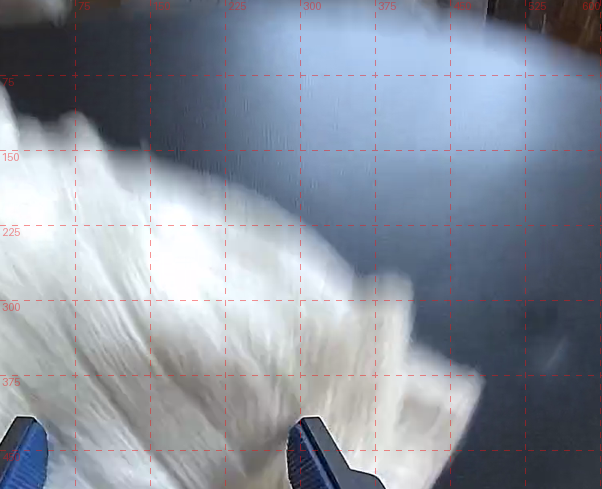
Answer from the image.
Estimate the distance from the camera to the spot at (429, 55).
approx. 459 mm
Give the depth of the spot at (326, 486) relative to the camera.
approx. 89 mm
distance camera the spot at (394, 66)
approx. 438 mm
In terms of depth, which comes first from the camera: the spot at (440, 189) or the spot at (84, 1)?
the spot at (440, 189)
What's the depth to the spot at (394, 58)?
approx. 447 mm
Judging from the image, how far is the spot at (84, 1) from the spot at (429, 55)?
approx. 776 mm
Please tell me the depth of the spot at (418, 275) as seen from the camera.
approx. 292 mm
